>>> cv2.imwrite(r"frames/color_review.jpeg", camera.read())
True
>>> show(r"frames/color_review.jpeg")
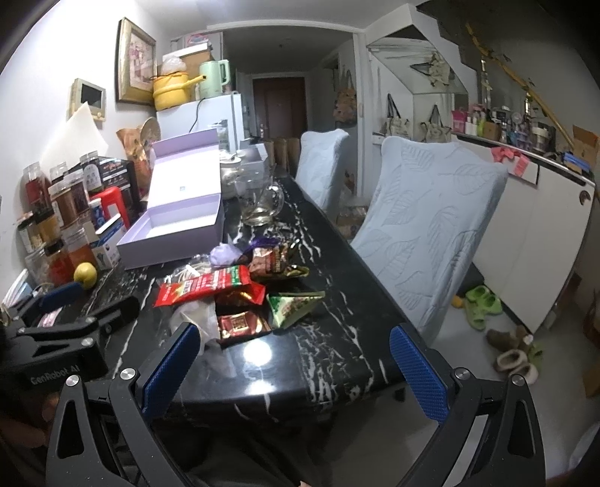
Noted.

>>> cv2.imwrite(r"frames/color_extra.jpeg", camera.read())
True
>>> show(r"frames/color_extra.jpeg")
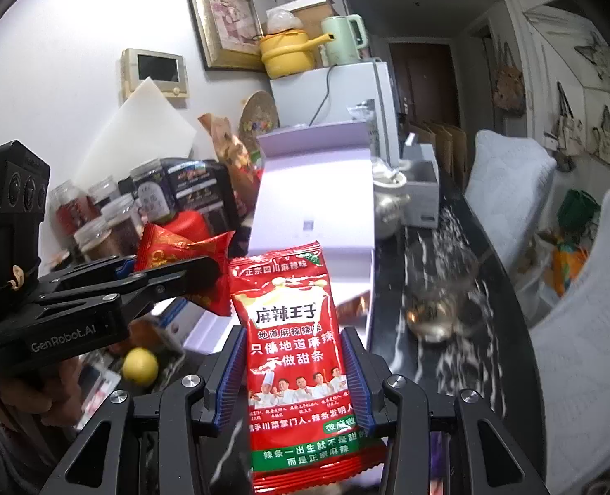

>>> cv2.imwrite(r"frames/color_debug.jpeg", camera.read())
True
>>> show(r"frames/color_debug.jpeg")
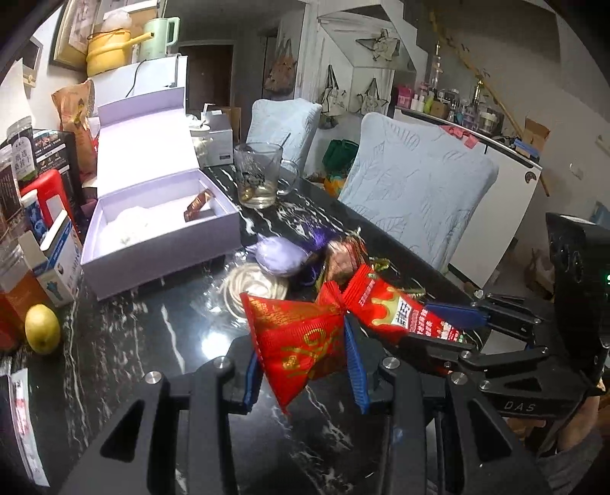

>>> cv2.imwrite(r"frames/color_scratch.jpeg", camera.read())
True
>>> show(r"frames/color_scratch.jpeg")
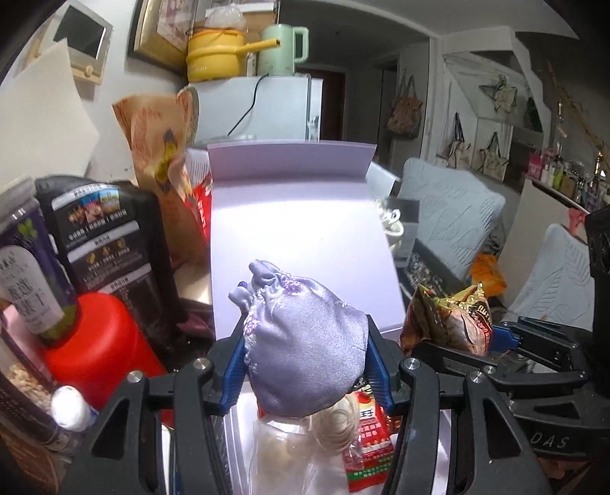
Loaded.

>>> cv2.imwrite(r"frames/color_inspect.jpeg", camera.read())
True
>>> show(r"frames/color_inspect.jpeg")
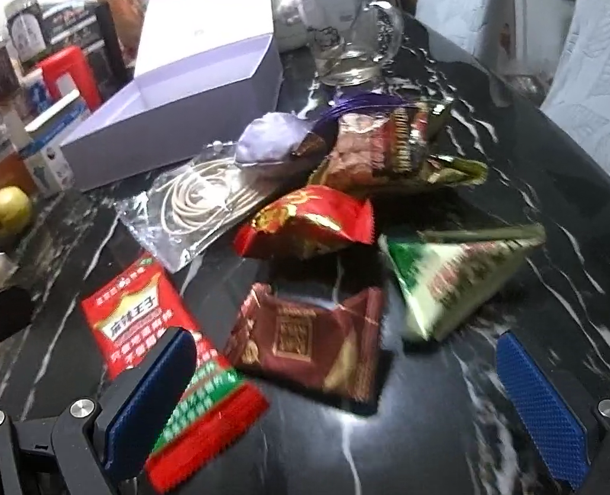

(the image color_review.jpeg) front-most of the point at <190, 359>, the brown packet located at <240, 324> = point at <190, 359>
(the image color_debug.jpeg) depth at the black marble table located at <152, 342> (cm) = 18.8
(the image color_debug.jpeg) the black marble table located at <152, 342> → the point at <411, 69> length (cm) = 230.4
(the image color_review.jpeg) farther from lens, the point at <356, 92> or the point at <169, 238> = point at <356, 92>
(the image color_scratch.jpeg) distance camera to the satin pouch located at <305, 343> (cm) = 8.5
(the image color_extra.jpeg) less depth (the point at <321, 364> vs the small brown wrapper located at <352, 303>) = point at <321, 364>
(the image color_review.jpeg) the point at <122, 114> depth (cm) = 71.8
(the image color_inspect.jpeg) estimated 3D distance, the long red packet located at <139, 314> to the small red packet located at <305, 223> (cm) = 9.7
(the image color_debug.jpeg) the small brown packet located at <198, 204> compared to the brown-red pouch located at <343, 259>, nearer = brown-red pouch
